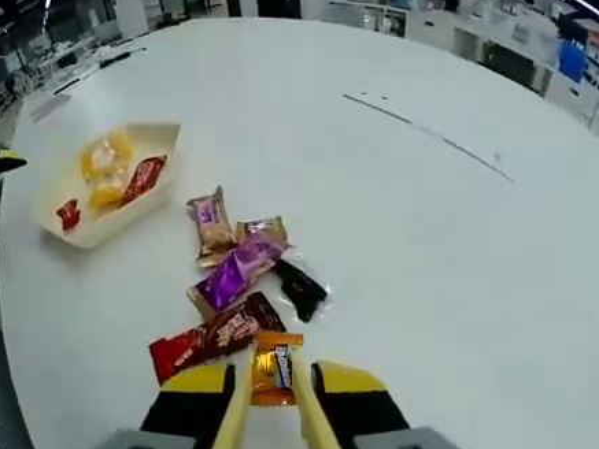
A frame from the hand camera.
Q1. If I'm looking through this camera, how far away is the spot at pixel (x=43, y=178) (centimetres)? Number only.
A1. 34.1

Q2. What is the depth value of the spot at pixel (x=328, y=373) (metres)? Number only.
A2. 0.091

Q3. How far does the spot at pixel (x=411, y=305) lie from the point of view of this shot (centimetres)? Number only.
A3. 20.3

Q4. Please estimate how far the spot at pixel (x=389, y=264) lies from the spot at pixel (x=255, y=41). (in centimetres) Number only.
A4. 81.5

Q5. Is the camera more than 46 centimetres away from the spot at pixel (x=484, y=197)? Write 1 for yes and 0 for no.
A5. 0

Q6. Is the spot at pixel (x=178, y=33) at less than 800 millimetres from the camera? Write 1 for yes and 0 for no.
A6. 0

